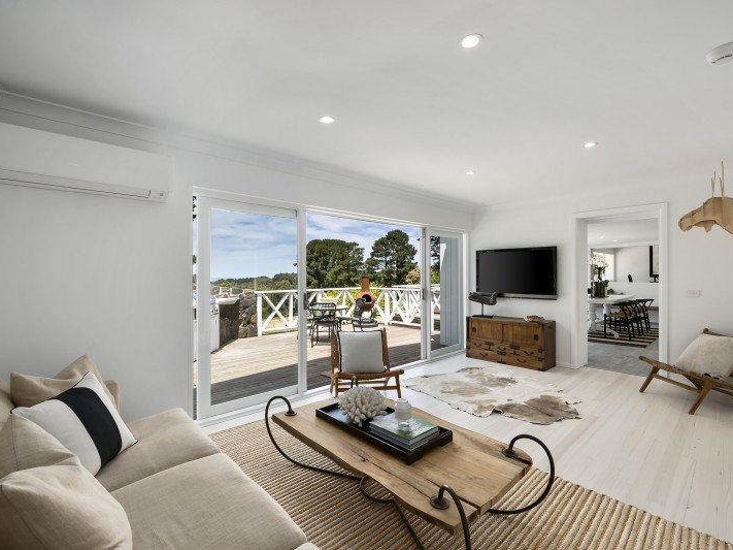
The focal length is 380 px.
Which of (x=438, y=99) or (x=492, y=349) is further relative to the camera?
(x=492, y=349)

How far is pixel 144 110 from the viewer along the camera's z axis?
2606mm

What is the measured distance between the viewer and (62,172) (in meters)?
2.32

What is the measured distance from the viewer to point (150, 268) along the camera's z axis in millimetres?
2892

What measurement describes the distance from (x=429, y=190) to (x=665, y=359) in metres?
3.45

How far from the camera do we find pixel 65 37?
70.3 inches

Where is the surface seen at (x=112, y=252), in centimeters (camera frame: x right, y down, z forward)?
(-187, -17, 272)

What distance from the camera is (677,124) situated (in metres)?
2.90

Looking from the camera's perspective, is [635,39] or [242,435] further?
[242,435]

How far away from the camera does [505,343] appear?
5.46 meters

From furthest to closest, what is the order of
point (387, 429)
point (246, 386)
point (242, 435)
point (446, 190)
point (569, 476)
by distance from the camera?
point (446, 190)
point (246, 386)
point (242, 435)
point (569, 476)
point (387, 429)

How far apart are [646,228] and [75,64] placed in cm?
1006

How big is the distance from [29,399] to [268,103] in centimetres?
216

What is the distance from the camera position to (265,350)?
3.86 m

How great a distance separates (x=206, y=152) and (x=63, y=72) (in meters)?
1.15

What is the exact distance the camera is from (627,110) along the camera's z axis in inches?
105

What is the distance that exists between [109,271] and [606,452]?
3.90m

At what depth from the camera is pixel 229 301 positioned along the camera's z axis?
358 cm

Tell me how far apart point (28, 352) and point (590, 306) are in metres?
9.34

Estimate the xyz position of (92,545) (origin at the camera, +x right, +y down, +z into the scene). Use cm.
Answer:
(-73, 71, 98)

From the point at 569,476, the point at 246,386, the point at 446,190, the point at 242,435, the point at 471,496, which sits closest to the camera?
the point at 471,496

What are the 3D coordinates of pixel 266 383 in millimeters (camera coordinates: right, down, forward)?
(-1049, 1131, 3910)
